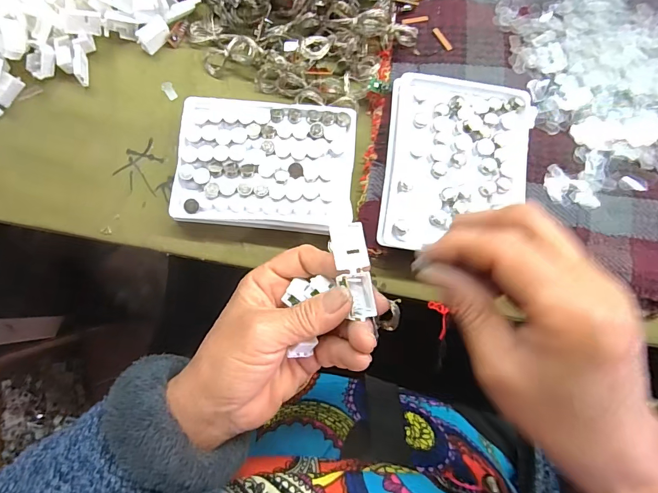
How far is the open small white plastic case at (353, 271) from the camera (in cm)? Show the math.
Endpoints: (343, 223), (364, 320)
Real size ~ 5.9 cm
Size in the image = sqrt((364 - 343)**2 + (320 - 223)**2) = 99 px
Focal length ~ 380 px
Depth = focal length * real size / size in the image = 380 * 5.9 / 99 = 22.6 cm
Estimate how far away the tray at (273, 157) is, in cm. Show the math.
Endpoints: (176, 165), (353, 165)
Real size ~ 13.4 cm
Size in the image = 353 - 176 = 177 px
Depth = focal length * real size / size in the image = 380 * 13.4 / 177 = 28.8 cm
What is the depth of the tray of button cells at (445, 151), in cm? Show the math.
Endpoints: (416, 72), (416, 251)
Real size ~ 12.8 cm
Size in the image = 251 - 72 = 179 px
Depth = focal length * real size / size in the image = 380 * 12.8 / 179 = 27.2 cm
